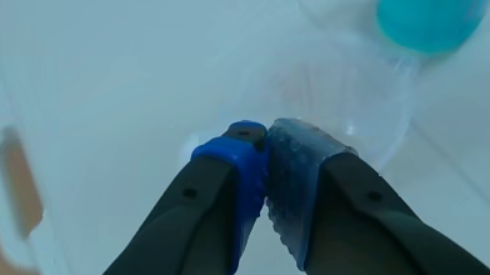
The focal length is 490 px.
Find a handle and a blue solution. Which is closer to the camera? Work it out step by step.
Handle: at (0, 198), depth ≈ 38.2 cm
Blue solution: at (434, 3), depth ≈ 31.8 cm
Compare the depths: 31.8 < 38.2
Closer to the camera: blue solution
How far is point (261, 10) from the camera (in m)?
0.412
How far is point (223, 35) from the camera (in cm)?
40.8
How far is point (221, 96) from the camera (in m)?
0.377
